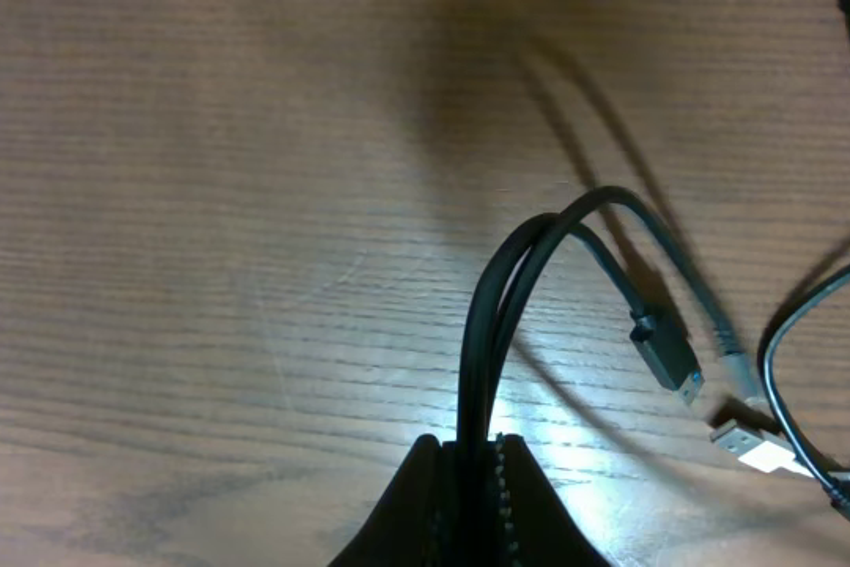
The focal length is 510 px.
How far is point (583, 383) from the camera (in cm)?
18.3
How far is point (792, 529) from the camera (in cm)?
19.5
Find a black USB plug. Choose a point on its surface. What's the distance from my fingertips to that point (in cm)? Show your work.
Where the fingertips would meet: at (466, 465), depth: about 9.5 cm
Black USB plug: at (658, 336), depth: about 17.2 cm
Forward = object depth - fingertip depth = 17.2 - 9.5 = 7.7 cm
Right of the fingertips: about 6.4 cm
Down from the fingertips: about -1.6 cm
Distance = sqrt(forward^2 + right^2 + down^2) = sqrt(7.7^2 + 6.4^2 + (-1.6)^2) = 10.1 cm
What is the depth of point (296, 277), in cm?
17.7
